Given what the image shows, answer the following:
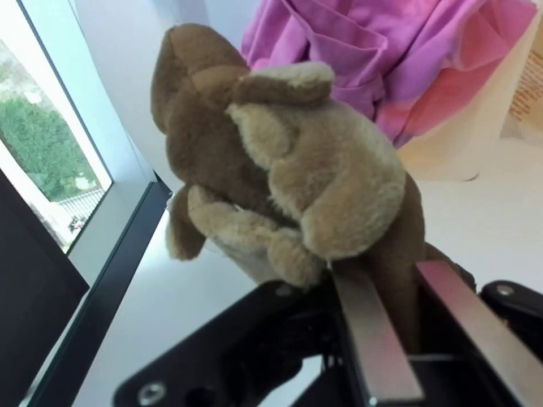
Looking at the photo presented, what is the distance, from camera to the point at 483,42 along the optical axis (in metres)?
0.246

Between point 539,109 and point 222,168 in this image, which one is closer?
point 222,168

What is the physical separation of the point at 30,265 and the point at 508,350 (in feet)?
4.315

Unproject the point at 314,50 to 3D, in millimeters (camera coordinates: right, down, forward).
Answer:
(27, -97, 261)

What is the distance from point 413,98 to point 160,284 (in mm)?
1266

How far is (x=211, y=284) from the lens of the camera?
4.448 feet

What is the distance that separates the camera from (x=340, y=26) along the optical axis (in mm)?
252

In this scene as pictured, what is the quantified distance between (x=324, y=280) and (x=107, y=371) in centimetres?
119.7

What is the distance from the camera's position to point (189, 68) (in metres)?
0.137

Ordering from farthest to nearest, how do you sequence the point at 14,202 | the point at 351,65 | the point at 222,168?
the point at 14,202
the point at 351,65
the point at 222,168

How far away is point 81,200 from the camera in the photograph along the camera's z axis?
71.41 inches

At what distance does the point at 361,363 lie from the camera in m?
0.080

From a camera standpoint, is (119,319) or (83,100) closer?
(119,319)

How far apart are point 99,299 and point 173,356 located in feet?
4.653

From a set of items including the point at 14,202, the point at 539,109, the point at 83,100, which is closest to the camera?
the point at 539,109

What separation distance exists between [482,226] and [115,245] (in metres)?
1.343

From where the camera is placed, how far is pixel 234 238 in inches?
5.09

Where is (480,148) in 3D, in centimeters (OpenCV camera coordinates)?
(17.4, -4.6, 33.8)

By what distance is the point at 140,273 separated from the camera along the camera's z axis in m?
1.442

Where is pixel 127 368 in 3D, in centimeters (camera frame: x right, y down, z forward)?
(-38.9, 44.7, 113.9)

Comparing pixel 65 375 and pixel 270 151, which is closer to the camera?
pixel 270 151

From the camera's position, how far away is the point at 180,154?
0.452ft

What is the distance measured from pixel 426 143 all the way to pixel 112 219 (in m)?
1.580
